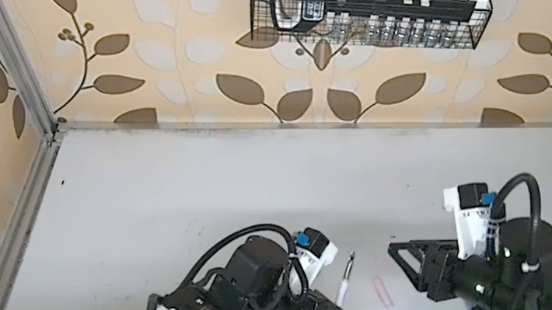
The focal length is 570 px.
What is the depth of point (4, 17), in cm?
104.5
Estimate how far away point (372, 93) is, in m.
1.199
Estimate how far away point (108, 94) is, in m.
1.199
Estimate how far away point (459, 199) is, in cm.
69.9
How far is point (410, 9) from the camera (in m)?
0.840
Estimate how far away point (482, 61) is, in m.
1.135
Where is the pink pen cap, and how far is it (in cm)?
(382, 292), 96.9 cm
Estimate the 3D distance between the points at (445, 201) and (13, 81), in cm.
88.5
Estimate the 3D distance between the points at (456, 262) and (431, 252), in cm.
3.2
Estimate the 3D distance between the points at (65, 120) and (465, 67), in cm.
86.1
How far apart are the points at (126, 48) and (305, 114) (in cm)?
39.4
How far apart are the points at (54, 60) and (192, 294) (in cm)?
70.1
